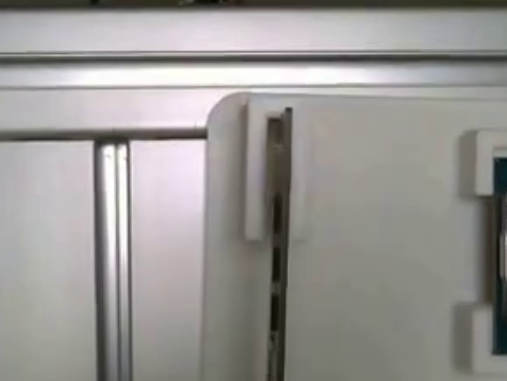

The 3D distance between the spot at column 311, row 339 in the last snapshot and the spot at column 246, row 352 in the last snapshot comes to 18 mm.
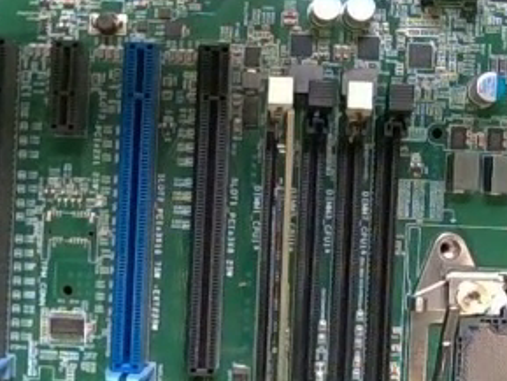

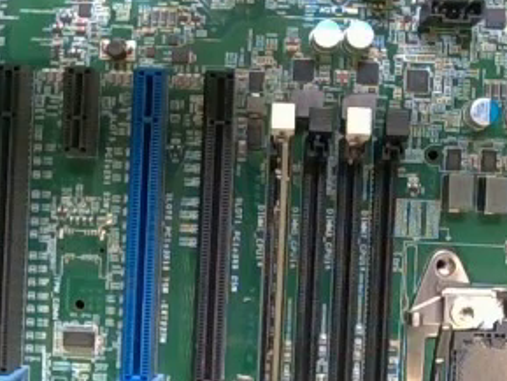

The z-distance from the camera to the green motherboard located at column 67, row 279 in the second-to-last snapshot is 196 mm.
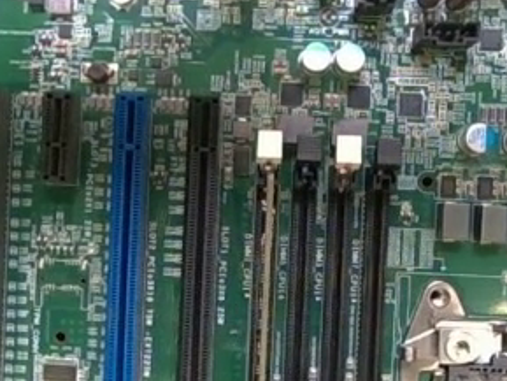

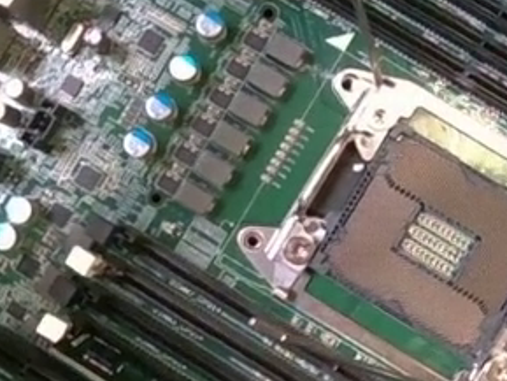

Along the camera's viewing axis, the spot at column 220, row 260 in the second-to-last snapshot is 197 mm out.
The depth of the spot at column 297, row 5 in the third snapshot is 207 mm.
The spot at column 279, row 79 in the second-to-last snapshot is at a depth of 199 mm.
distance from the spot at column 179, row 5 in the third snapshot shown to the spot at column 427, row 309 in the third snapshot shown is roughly 116 mm
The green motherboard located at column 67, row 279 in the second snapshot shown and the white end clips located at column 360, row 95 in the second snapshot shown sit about 97 mm from each other.
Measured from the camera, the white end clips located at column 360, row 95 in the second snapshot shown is 179 mm away.
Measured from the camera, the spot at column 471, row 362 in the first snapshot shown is 186 mm away.
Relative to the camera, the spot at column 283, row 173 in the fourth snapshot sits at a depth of 196 mm.
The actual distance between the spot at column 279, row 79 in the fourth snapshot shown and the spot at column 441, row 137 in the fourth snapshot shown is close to 49 mm.
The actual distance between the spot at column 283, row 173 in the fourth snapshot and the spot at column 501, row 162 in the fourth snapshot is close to 61 mm.
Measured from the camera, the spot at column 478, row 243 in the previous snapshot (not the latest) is 197 mm away.
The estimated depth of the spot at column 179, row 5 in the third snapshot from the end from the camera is 207 mm.
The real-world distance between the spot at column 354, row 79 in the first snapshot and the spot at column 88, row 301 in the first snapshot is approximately 100 mm.
